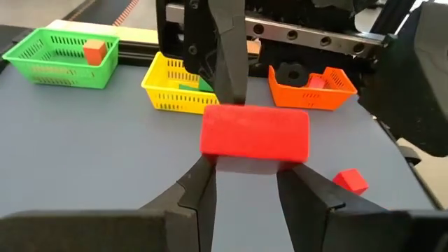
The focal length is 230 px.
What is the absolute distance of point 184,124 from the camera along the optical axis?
0.380m

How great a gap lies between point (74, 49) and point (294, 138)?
20.89 inches

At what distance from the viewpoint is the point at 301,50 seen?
0.487 ft

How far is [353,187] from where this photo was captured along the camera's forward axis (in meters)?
0.297

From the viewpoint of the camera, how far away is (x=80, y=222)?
35mm

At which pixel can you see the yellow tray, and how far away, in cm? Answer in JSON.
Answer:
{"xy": [184, 93], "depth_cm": 35.5}

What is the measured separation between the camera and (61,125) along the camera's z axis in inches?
13.68

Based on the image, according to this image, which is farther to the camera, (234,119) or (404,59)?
(404,59)

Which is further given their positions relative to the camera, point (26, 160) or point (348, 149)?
point (348, 149)

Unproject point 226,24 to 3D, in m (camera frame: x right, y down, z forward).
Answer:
(0.000, -0.043, 0.095)

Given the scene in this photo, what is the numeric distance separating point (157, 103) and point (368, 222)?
369 mm

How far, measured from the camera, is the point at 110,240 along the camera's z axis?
3.6cm

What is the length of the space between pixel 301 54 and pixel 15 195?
1.138 ft

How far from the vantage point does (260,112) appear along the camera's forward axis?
0.065 meters

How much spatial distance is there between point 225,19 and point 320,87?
42.8 centimetres

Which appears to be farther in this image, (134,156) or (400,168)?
(400,168)

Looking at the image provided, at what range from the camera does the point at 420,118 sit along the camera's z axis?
0.286ft

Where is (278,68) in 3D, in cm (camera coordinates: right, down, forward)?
(3.7, -4.2, 15.9)
